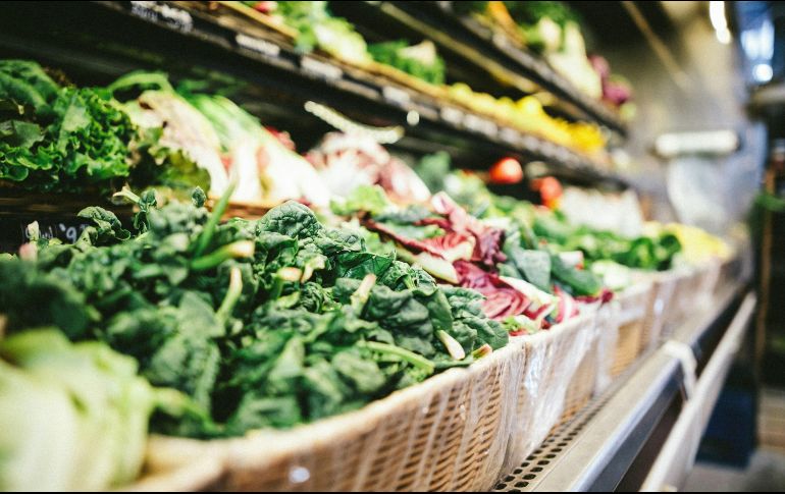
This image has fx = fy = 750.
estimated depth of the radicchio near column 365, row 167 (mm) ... 1021
